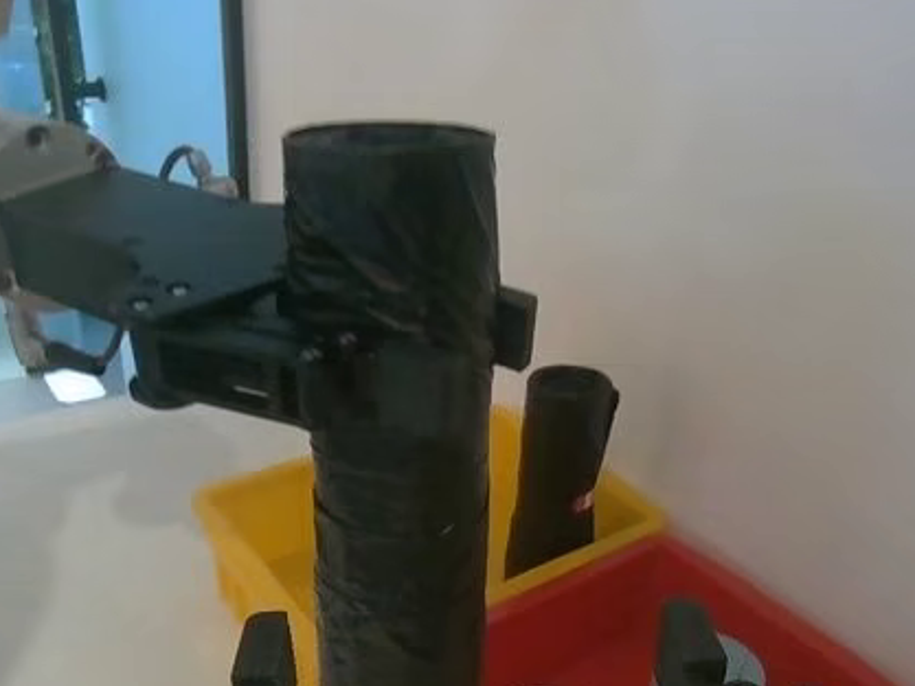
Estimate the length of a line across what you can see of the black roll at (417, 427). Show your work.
Actual span ≈ 4.2 cm
Edge pixels: (314, 427), (486, 427)
Span in the image = 486 - 314 = 172 px
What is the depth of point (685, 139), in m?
0.46
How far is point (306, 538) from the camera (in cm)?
58.1
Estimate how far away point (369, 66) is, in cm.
69.1
